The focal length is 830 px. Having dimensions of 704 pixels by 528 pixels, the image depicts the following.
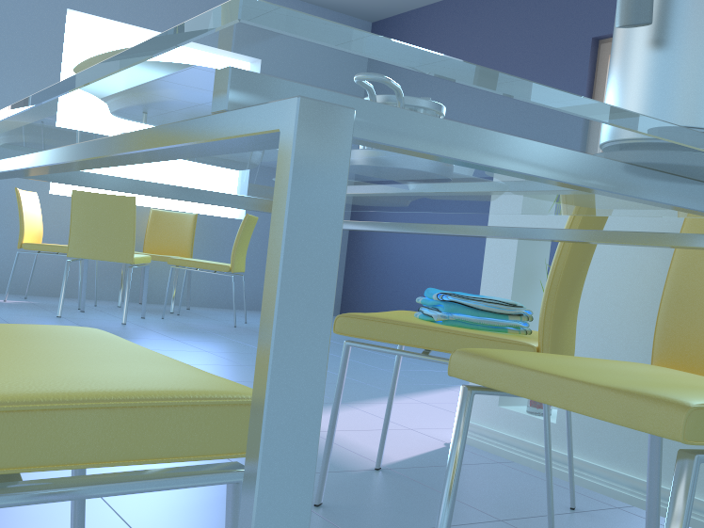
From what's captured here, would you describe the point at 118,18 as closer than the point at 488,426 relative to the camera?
No

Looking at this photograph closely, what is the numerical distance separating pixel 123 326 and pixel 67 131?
3.79 meters

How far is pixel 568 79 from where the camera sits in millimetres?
5167

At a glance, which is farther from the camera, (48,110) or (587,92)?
(587,92)

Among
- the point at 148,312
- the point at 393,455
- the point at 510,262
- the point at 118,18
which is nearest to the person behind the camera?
the point at 393,455

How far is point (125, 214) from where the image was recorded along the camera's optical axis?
4584 millimetres

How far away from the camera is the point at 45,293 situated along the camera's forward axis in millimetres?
5833

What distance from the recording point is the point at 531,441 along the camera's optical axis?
216 centimetres

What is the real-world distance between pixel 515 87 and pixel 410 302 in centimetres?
587

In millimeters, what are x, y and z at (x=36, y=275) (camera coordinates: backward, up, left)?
(-5793, -80, 2173)

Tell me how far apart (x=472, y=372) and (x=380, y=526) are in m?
0.57

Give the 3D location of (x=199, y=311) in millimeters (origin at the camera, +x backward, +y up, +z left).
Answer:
(-6070, -343, 1109)

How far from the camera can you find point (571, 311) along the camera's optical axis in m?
1.57

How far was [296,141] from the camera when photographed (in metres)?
0.39

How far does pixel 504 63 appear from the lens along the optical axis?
18.7ft

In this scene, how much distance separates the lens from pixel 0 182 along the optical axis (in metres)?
5.64

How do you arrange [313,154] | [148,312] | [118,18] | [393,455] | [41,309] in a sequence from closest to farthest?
[313,154] < [393,455] < [41,309] < [148,312] < [118,18]

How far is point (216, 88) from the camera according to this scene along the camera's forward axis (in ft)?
1.55

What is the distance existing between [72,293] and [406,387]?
3.40 m

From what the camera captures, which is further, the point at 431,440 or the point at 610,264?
the point at 431,440

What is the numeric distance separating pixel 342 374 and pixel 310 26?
125 centimetres

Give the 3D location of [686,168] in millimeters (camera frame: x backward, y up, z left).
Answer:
(-625, 72, -251)

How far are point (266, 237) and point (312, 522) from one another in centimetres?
530
